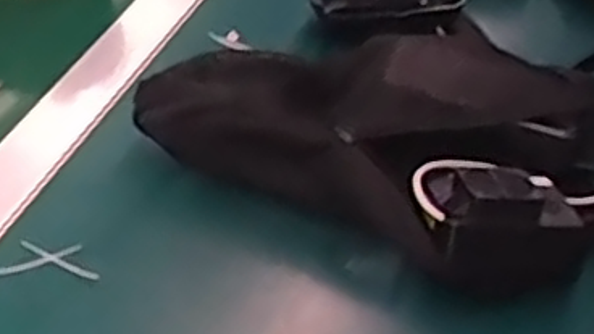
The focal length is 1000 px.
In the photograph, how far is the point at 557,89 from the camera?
2.064ft

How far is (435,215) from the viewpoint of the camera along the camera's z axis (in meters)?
0.541

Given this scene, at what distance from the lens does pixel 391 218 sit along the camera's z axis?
0.546 m

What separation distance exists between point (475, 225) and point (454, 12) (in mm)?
270

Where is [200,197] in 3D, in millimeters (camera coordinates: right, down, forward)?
(-57, 18, 593)

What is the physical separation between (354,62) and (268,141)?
0.105 meters

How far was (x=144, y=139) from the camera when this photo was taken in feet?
1.941

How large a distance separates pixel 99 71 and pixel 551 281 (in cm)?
42.0

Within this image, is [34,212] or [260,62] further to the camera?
[260,62]

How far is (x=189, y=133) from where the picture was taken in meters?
0.578

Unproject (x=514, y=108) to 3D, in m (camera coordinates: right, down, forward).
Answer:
(0.133, -0.035, 0.618)

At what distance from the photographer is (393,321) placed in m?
0.560

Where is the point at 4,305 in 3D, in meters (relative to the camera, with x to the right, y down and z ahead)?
(-0.150, 0.071, 0.510)

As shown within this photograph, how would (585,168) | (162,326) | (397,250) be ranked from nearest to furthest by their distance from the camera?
1. (162,326)
2. (397,250)
3. (585,168)

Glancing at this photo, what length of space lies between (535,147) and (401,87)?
0.091 meters

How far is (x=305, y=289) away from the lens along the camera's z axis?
1.869 ft

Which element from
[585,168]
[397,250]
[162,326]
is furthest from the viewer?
[585,168]

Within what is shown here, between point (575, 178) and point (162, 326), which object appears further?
point (575, 178)

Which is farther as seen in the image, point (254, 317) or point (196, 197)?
point (196, 197)

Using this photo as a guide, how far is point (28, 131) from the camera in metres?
0.828

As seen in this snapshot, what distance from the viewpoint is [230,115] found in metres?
0.575

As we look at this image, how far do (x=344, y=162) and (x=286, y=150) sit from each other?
0.034m

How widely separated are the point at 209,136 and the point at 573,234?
0.210 metres
